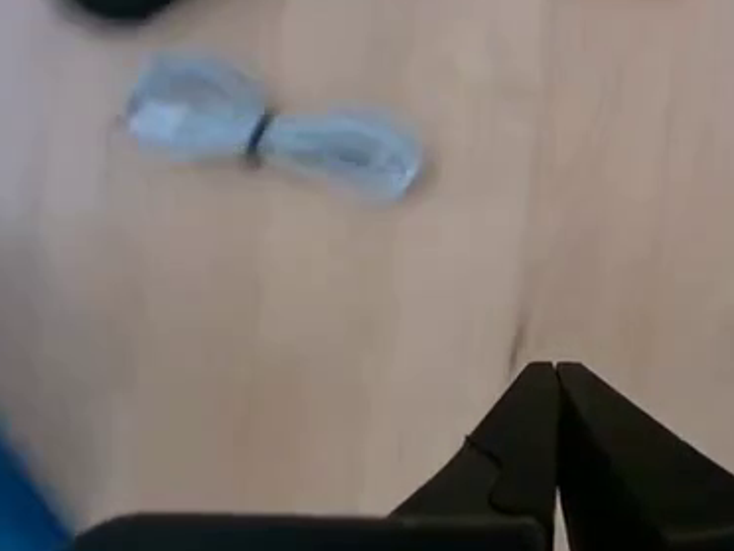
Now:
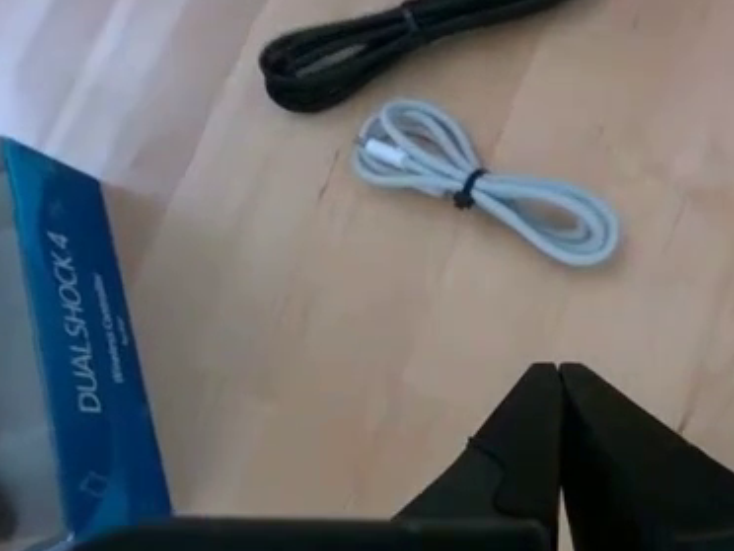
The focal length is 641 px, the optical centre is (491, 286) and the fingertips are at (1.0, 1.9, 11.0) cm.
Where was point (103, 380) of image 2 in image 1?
out of view
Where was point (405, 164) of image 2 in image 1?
[179, 137]
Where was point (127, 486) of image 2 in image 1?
[13, 524]
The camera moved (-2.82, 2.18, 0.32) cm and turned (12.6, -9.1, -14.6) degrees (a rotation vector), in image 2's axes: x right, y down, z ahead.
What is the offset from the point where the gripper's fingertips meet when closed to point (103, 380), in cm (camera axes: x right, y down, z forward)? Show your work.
Match in image 1: out of view, so can't triangulate
Depth ≈ 25.5 cm
Right of the camera ≈ -15.6 cm
Down from the camera ≈ 3.7 cm
From the fingertips = (right, down, depth) - fingertips = (-15.6, 3.7, 25.5) - (1.0, 1.9, 11.0) = (-16.6, 1.8, 14.5) cm
Would the fingertips close on that exact spot? no
